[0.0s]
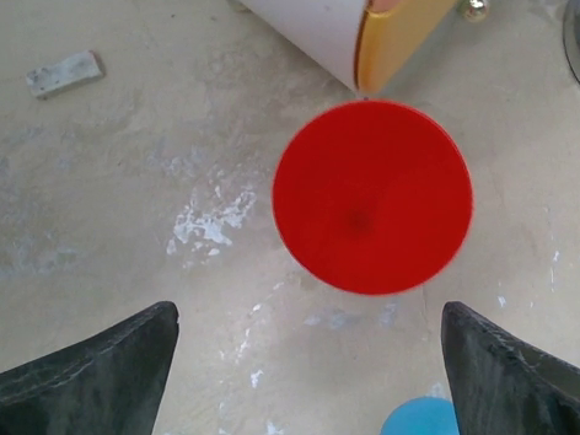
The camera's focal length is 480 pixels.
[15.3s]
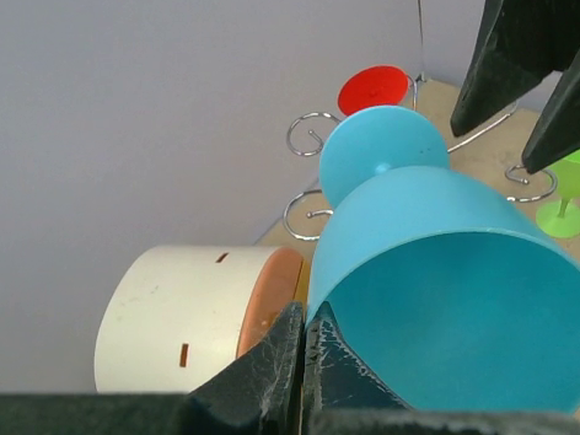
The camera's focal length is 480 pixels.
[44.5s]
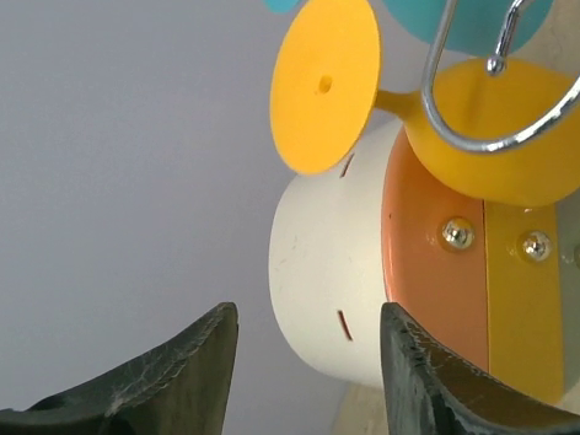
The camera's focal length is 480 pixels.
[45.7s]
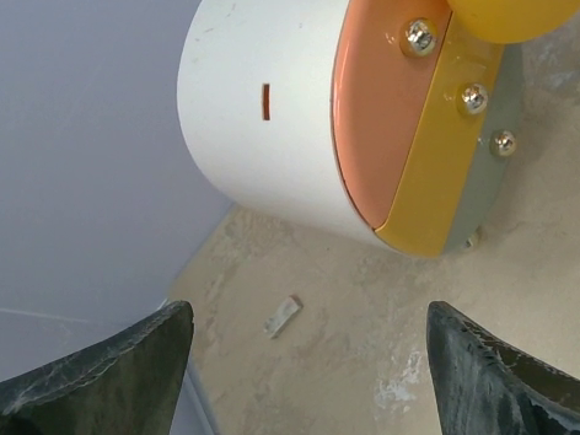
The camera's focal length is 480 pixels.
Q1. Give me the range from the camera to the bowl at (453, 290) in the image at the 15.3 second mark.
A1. Roughly 7.4 inches.

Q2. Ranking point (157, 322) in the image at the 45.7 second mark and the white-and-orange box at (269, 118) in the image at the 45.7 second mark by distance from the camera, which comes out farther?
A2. The white-and-orange box at (269, 118) in the image at the 45.7 second mark.

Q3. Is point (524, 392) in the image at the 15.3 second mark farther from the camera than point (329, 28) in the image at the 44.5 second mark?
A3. Nope.

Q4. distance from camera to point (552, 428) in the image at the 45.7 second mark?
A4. Roughly 2.5 inches.

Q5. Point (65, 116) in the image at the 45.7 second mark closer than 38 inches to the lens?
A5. Yep.

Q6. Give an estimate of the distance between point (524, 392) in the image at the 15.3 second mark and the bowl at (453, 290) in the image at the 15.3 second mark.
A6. Roughly 2.0 inches.

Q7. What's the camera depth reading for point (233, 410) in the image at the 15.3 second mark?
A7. Roughly 2.8 inches.

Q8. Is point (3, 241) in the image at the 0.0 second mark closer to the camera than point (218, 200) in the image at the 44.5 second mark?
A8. Yep.

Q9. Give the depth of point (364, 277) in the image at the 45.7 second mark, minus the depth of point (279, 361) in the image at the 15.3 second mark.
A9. 16.1 inches.

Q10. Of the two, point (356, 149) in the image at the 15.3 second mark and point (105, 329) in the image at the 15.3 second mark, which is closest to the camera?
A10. Point (356, 149) in the image at the 15.3 second mark.

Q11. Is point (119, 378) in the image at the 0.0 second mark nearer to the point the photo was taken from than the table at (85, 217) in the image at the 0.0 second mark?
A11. Yep.

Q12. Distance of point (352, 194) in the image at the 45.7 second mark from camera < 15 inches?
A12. Yep.

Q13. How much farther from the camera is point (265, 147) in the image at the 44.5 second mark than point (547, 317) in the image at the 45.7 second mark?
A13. 6.8 inches.

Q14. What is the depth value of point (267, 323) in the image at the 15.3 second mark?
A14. Roughly 19.2 inches.

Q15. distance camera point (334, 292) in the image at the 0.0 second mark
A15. Roughly 14.0 inches.

